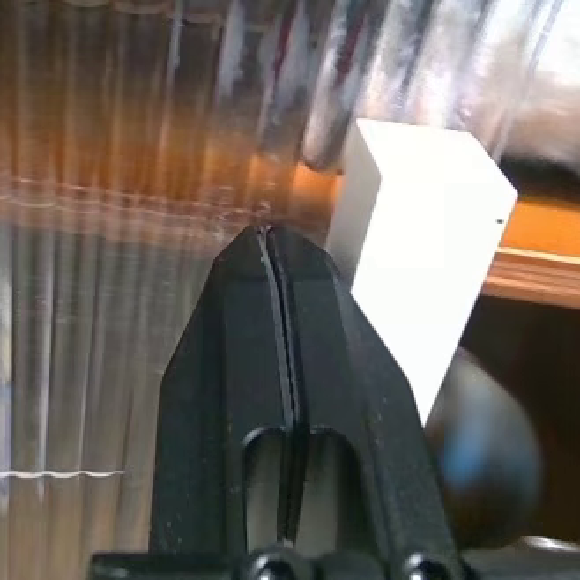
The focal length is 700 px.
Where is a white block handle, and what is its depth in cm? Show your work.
Position in the image: (422, 238)
Endpoints: (328, 232), (479, 291)
Apparent span = sqrt((479 - 328)^2 + (291 - 232)^2) = 162 px
True span ≈ 2.4 cm
Depth = focal length * true span / apparent span = 700 * 2.4 / 162 = 10.4 cm
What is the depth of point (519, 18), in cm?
11.0
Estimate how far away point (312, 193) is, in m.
0.123
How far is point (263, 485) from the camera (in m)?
0.071
